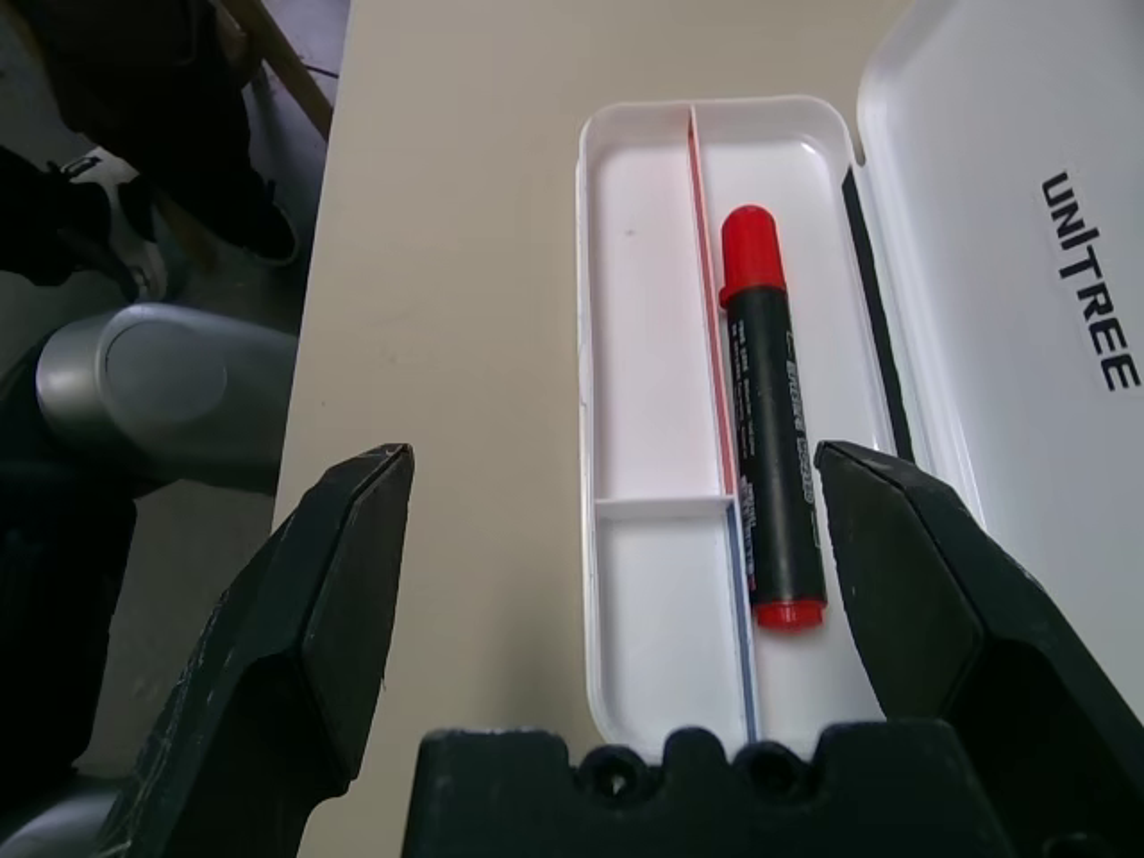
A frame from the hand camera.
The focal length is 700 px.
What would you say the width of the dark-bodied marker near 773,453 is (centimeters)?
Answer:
1.7cm
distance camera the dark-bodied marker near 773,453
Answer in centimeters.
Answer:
17.5cm
